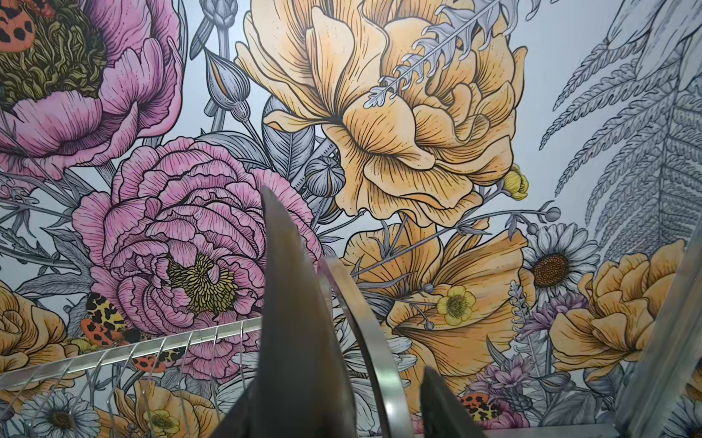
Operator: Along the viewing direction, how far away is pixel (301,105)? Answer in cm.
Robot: 33.3 cm.
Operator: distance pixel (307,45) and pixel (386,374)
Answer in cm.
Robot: 31.8 cm.
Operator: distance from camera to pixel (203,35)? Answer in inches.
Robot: 12.1 in.
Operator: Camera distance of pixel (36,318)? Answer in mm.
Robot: 404 mm.
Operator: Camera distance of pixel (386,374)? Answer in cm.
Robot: 12.5 cm.
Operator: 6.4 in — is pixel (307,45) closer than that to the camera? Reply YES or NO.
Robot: NO.
